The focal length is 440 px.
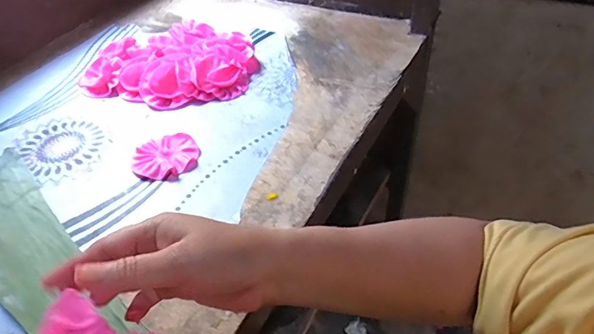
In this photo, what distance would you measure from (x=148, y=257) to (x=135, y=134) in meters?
0.310

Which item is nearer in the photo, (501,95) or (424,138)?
(501,95)

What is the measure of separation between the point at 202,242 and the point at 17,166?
353 mm

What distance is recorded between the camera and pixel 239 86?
57.9 cm

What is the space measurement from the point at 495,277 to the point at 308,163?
227 mm

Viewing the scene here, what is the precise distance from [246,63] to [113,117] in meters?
0.187

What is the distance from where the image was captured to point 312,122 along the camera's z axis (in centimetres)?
52.3

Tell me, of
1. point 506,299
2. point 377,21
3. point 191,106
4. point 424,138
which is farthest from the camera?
point 424,138

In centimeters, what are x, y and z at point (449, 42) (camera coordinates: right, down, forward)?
(25.4, -20.6, 73.8)

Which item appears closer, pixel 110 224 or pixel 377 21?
pixel 110 224

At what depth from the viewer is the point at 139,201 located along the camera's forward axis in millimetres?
451

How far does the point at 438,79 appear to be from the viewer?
0.778 m

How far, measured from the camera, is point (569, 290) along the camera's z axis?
9.88 inches

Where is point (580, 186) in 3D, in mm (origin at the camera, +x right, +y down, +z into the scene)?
(487, 34, 760)

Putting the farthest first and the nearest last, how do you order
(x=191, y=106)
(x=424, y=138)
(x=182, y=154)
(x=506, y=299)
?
(x=424, y=138)
(x=191, y=106)
(x=182, y=154)
(x=506, y=299)

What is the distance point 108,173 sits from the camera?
1.566 ft

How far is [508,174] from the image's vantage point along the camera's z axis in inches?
32.30

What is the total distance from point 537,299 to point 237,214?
0.262 meters

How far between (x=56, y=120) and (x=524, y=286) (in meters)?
0.540

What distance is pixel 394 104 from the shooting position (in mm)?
564

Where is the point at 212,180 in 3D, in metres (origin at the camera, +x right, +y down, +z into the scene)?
(-0.090, 0.014, 0.467)

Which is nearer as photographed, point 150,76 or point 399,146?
point 150,76

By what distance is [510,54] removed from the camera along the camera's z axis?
70.9 centimetres
